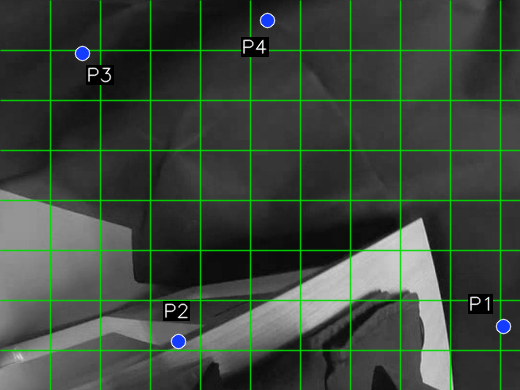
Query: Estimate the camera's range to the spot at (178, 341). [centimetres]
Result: 13 centimetres
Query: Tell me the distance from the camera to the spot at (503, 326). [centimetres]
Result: 36 centimetres
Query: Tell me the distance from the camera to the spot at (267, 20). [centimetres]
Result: 42 centimetres
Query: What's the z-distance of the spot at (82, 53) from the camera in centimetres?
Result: 38 centimetres
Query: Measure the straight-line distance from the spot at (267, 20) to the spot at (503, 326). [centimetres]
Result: 70 centimetres
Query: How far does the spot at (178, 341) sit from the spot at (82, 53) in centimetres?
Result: 49 centimetres
